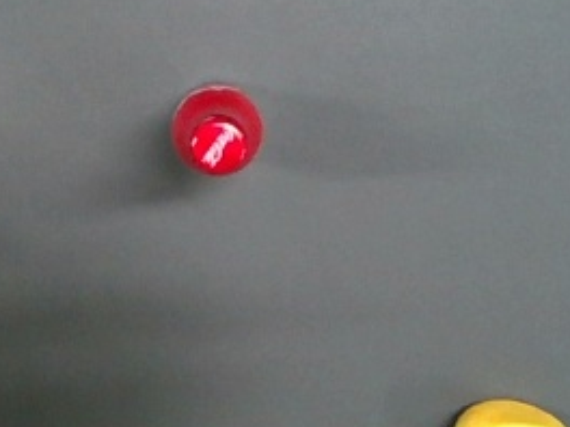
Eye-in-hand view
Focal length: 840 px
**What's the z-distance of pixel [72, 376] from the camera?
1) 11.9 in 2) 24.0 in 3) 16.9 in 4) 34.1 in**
2

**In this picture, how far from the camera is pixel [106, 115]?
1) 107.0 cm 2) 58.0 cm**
2

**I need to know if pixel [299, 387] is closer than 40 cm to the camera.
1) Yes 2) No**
2

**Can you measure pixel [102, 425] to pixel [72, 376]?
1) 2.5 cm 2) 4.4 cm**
2

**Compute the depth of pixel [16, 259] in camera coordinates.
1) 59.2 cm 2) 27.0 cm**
1

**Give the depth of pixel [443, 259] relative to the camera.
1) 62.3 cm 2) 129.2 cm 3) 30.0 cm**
1

